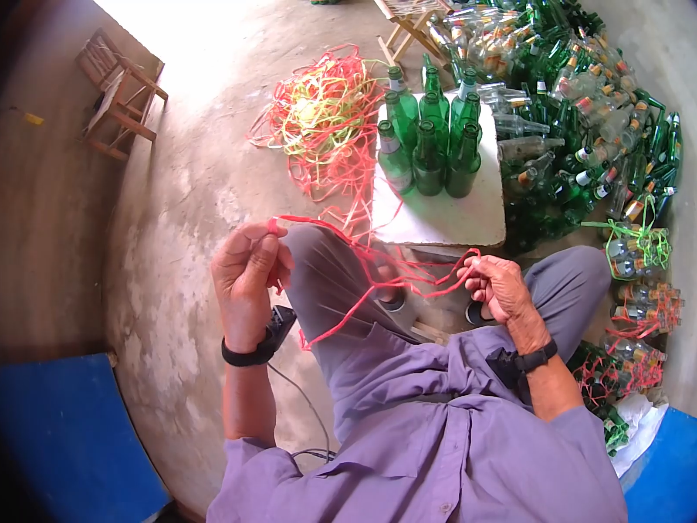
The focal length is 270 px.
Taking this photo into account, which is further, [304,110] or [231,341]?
[304,110]

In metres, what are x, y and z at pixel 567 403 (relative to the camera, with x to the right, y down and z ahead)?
(0.309, 0.209, 0.250)

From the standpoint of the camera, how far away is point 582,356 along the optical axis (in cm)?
52.8

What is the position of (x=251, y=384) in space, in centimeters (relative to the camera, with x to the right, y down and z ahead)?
(-12.8, 15.6, 30.4)

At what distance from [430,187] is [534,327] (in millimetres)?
390

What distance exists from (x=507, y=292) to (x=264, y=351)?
0.34m

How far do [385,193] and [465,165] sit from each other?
231 mm

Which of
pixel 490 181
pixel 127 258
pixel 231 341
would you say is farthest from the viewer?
pixel 127 258

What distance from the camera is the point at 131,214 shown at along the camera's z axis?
124.7cm

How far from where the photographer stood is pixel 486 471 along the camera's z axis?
18.2cm

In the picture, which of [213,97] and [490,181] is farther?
[213,97]

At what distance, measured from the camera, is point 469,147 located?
412 millimetres

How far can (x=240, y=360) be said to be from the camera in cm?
28.2

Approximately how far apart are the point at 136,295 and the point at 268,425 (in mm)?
1355

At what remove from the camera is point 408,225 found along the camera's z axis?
62.4 cm

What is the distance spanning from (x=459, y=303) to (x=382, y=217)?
15.32 inches

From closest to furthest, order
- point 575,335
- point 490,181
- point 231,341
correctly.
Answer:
point 231,341, point 575,335, point 490,181

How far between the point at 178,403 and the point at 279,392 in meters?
0.66

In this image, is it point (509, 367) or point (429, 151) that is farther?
point (429, 151)

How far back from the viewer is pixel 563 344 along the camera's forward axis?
1.045 feet

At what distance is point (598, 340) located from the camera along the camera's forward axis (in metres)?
0.63

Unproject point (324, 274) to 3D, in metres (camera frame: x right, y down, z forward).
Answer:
(-0.036, 0.019, 0.413)

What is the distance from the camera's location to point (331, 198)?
0.92 m
